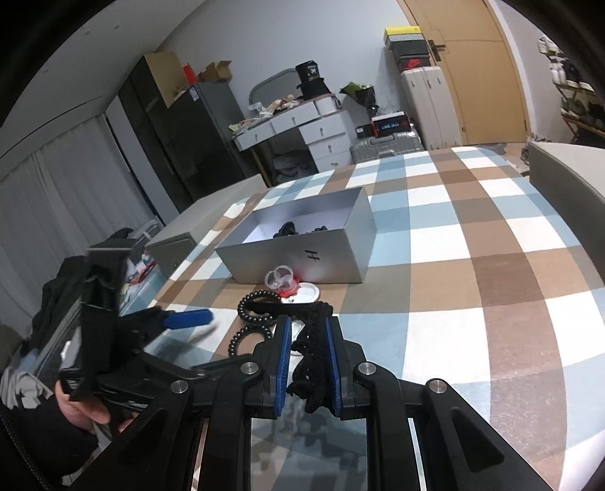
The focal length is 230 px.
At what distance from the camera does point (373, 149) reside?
1.326 metres

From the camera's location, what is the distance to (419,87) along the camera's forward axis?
1.076m

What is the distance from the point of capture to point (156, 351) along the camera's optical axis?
0.269 metres

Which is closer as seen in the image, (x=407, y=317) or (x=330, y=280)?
(x=407, y=317)

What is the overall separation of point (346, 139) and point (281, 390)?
70.86 inches

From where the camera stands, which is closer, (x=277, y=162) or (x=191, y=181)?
(x=277, y=162)

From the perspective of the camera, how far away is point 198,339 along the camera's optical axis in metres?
0.256

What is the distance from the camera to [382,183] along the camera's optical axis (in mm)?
410

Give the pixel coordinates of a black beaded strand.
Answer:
(314, 359)

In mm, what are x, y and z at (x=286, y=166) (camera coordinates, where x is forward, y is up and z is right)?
(2006, 882, -209)

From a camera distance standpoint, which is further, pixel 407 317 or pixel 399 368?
pixel 407 317

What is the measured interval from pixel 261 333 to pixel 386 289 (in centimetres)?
13.0

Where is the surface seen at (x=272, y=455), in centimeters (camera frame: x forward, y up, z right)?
(12.1, -13.6, -2.6)

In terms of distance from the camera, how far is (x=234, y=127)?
1.841m

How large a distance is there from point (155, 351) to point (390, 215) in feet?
1.289

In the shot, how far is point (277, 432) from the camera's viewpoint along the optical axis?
0.447 ft

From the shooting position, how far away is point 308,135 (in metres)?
1.611

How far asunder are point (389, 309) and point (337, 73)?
217.8 cm
